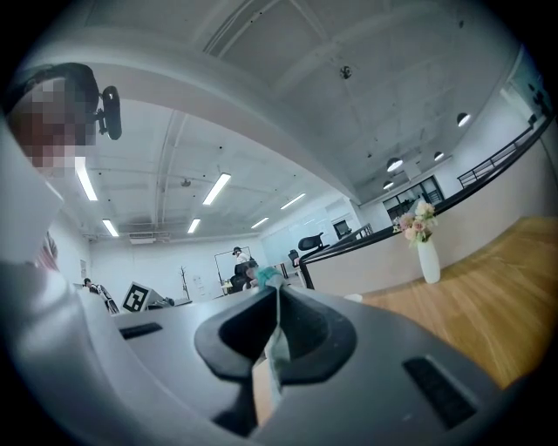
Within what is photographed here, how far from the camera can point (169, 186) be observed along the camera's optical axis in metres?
2.842

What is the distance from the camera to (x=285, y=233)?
5.967 meters

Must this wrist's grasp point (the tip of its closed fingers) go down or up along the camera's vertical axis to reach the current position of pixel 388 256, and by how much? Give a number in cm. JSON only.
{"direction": "down", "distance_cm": 11.3}

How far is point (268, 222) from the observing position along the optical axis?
6467 millimetres

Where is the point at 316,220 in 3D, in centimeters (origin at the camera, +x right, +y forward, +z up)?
(159.9, 535.5, 1.0)

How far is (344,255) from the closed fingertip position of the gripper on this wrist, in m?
0.650

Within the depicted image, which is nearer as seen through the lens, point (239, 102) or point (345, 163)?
point (239, 102)

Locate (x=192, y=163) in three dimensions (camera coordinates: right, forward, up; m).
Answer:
(-2.019, 2.586, 1.351)

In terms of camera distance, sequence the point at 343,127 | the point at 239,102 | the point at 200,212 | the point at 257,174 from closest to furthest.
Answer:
the point at 239,102 → the point at 343,127 → the point at 257,174 → the point at 200,212

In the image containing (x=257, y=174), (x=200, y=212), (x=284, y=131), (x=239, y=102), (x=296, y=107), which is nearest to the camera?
(x=239, y=102)

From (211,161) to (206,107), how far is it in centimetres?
249.3

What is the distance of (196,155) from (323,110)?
9.666 feet

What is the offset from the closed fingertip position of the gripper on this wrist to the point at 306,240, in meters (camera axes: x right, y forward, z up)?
(0.295, 1.226, -0.153)

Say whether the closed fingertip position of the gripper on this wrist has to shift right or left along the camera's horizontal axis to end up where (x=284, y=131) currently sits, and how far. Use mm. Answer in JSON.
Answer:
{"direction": "right", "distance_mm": 71}

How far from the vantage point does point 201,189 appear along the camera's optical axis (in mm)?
3532

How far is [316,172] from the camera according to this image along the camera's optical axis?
2.058 meters

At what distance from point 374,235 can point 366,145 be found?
180.24 inches

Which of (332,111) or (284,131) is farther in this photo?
(332,111)

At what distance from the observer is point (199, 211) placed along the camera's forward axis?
180.37 inches

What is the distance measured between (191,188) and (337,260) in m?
4.048

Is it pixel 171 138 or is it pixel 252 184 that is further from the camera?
pixel 252 184

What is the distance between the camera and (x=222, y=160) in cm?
291.3

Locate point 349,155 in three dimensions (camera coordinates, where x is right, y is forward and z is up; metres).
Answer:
(2.419, 3.907, 2.259)

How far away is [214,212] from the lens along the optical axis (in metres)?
5.088

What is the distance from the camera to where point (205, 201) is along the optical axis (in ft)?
9.407

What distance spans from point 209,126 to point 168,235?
437.5 cm

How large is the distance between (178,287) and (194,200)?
338.1 cm
